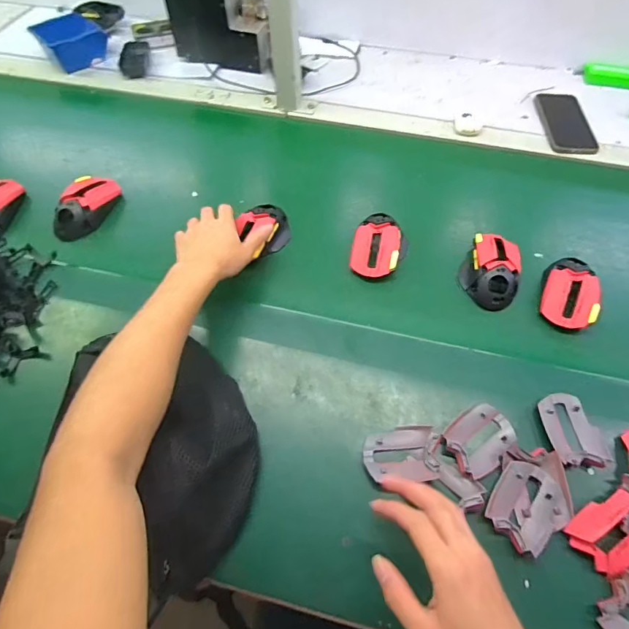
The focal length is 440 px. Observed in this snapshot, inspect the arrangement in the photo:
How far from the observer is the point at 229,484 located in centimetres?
44.3

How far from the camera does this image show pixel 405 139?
744 millimetres

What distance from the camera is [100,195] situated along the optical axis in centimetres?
65.1

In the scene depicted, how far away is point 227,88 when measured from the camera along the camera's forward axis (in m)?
0.810

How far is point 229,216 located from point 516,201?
46.1 cm

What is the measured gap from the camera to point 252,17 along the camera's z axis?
2.616 ft

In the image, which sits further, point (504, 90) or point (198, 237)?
point (504, 90)

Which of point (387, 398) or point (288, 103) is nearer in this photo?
point (387, 398)

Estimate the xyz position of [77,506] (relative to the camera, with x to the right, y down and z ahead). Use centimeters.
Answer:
(-15.0, 12.1, 28.8)

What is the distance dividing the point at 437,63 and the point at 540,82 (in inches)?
7.80

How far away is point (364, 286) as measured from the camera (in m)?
0.588

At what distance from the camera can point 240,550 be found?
1.444 feet

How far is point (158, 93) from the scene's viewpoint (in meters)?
0.807

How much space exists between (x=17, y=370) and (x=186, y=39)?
2.175 ft

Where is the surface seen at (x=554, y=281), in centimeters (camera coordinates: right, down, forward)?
(30.6, -4.3, 55.5)

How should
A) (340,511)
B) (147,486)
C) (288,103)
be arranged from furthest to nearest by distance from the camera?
(288,103), (340,511), (147,486)

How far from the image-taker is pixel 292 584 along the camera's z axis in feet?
1.399

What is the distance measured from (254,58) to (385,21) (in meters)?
0.277

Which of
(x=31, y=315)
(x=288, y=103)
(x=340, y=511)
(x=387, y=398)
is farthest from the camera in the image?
(x=288, y=103)

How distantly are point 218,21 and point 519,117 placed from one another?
0.559m

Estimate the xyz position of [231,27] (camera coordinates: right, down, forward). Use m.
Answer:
(-0.151, -0.523, 0.781)

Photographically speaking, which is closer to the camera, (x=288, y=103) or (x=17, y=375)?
(x=17, y=375)

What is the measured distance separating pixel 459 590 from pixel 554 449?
0.207 m
